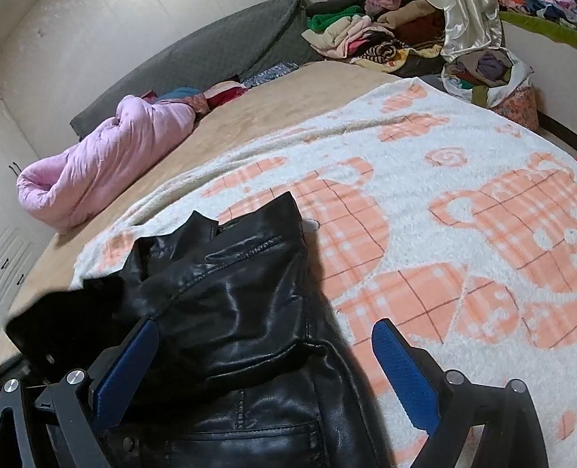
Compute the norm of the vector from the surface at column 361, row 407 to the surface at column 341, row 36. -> About 1654 millimetres
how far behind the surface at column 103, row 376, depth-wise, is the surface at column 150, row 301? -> About 216 millimetres
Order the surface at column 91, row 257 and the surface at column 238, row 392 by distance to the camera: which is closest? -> The surface at column 238, row 392
